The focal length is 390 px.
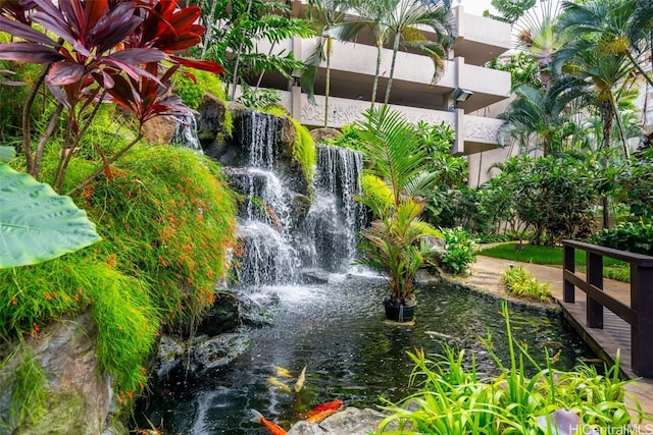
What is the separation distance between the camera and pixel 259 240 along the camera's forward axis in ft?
21.9

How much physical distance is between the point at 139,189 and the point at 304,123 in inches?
477

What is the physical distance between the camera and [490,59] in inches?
760

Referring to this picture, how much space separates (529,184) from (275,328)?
9.18 meters

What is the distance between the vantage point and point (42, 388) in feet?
5.19

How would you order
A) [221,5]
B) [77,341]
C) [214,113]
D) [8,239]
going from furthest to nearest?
[221,5] → [214,113] → [77,341] → [8,239]

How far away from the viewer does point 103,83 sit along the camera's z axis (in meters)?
1.51

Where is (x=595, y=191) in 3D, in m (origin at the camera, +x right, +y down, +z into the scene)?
(6.40, -0.63, 9.23)

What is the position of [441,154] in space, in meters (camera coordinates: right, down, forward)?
(4.18, -2.30, 14.13)

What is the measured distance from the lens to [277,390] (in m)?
2.90

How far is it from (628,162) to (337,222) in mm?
6107

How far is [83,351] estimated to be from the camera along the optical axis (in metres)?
1.76

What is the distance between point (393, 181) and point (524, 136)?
17.0 m

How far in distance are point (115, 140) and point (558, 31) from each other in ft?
43.6

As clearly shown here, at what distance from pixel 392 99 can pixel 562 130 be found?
8.02 m

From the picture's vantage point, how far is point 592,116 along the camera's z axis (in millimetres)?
20938

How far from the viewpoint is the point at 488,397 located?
1.61 meters

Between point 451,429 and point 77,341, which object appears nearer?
point 451,429

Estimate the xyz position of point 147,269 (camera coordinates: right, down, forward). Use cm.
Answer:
(-114, 33, 248)

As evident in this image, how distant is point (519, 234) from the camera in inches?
485

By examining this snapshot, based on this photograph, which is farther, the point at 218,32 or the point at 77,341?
the point at 218,32

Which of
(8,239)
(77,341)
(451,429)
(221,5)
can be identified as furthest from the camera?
(221,5)
